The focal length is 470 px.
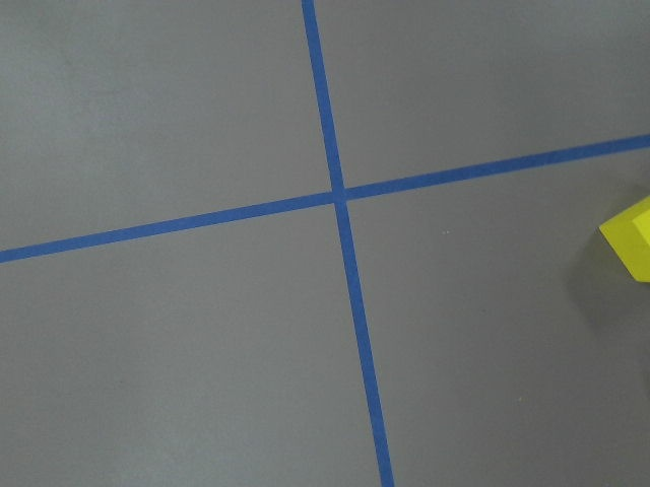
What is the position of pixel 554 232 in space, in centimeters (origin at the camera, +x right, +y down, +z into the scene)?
(17.1, -1.0, 35.2)

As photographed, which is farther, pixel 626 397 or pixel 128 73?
pixel 128 73

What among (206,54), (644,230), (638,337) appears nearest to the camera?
(644,230)

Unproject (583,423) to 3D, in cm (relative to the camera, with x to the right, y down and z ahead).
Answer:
(19.2, 13.2, 34.9)

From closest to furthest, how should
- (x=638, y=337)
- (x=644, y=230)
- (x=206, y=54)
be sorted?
(x=644, y=230) < (x=638, y=337) < (x=206, y=54)

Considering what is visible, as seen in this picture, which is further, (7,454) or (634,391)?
(7,454)

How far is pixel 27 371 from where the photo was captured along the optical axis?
1.355 feet

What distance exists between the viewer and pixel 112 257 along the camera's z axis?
1.320ft

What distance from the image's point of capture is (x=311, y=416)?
378 mm

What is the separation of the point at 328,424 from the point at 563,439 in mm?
177

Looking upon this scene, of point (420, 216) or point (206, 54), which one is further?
point (206, 54)

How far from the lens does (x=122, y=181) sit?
0.402m

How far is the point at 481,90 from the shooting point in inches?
14.17

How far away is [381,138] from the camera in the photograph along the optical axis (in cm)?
37.1

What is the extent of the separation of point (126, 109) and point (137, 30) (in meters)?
0.067

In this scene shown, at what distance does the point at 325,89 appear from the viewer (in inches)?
14.85

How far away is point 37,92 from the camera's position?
1.357 ft

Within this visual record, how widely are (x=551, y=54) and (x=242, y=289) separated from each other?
30.0 centimetres

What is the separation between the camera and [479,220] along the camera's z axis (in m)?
0.360

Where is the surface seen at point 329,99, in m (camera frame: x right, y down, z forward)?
(0.004, -0.117, 0.377)

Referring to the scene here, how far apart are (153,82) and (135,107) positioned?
0.026m

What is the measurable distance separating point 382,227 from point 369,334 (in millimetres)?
85

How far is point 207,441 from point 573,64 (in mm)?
412
